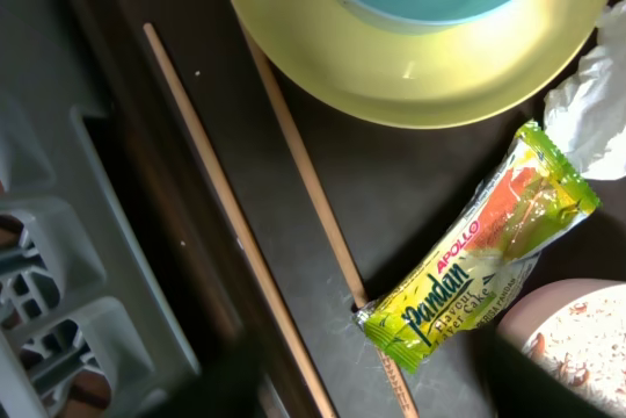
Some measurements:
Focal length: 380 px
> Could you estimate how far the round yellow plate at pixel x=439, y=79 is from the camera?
The camera is 18.5 cm from the round yellow plate.
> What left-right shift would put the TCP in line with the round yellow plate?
Close to 3.7 cm right.
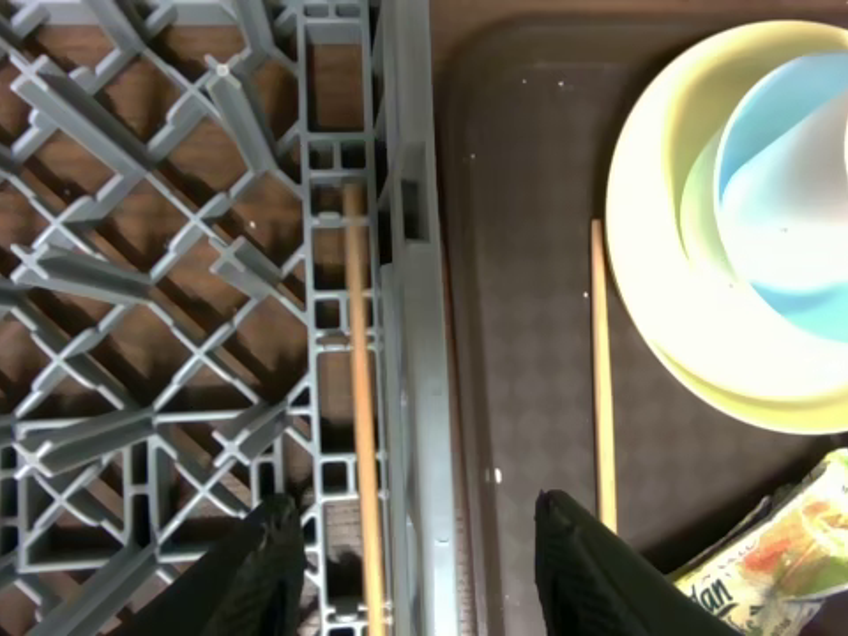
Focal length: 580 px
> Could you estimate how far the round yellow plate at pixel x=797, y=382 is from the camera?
The camera is 26.0 cm from the round yellow plate.
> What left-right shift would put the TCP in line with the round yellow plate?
Close to 17.7 cm right.
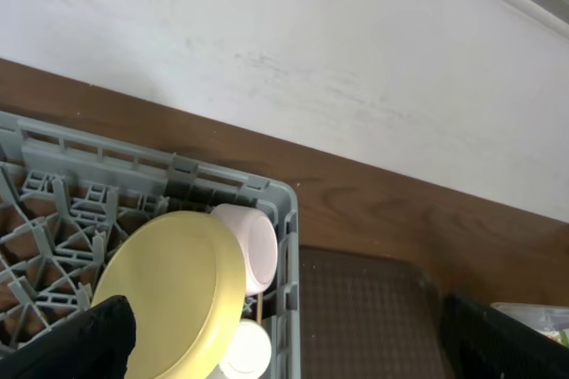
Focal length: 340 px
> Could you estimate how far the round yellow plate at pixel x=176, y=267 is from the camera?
The camera is 32.0 cm from the round yellow plate.
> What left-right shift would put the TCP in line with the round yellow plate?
Close to 9.9 cm left.
